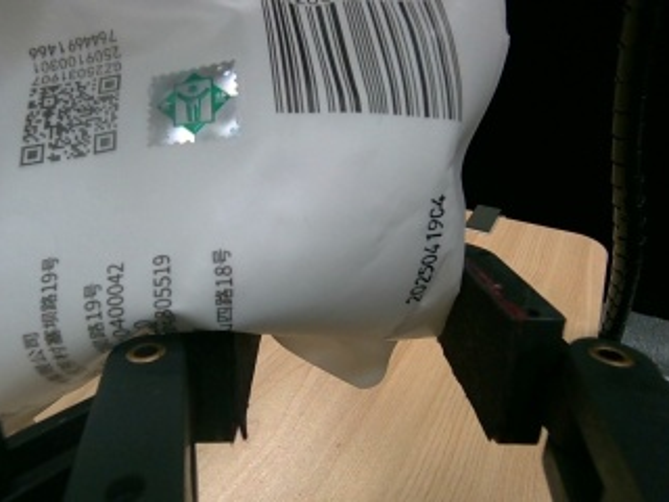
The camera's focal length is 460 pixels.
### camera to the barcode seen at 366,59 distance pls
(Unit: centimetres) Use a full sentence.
The distance between the lens and the barcode seen at 366,59 is 7 cm.

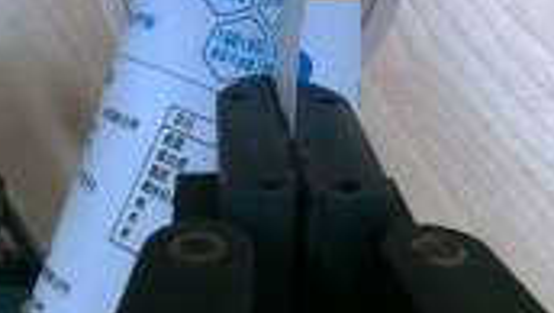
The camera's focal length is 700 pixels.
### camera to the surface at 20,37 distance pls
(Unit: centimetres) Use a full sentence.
The distance between the lens and the surface at 20,37 is 26 cm.

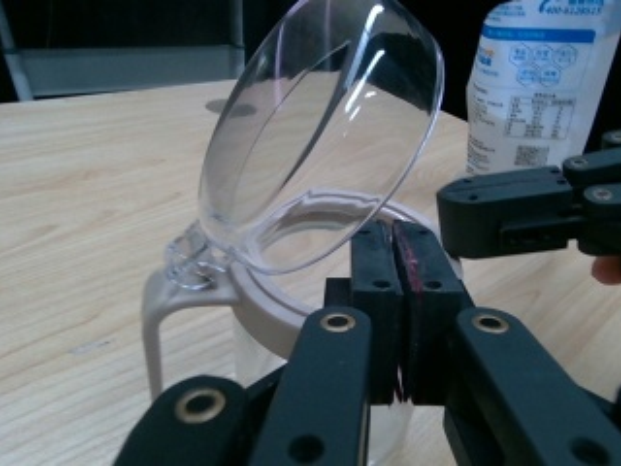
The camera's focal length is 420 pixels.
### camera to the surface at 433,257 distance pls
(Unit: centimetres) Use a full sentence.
The distance between the lens and the surface at 433,257 is 9 cm.

